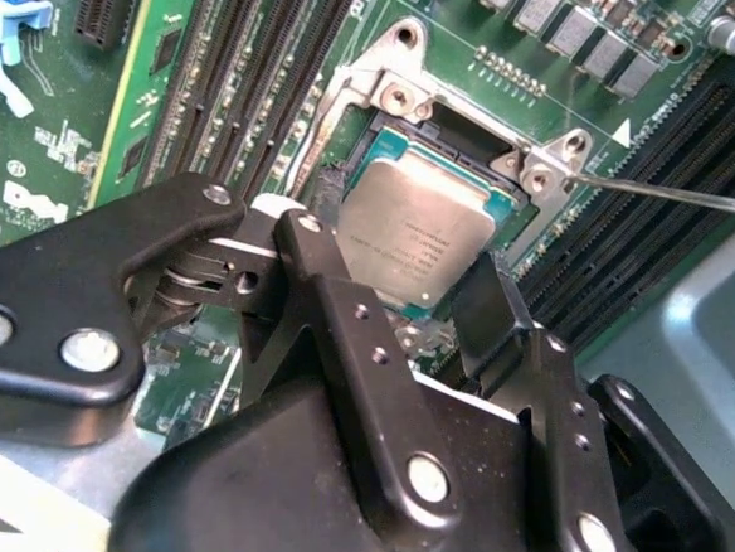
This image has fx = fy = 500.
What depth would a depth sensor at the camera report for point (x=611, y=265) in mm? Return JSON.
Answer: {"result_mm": 159}
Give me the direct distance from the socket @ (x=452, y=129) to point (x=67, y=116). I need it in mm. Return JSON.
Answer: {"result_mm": 107}
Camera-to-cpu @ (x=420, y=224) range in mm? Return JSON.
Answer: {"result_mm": 145}
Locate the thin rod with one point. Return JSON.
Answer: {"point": [672, 195]}
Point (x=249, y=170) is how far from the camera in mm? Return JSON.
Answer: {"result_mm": 142}
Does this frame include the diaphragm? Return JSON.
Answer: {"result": false}
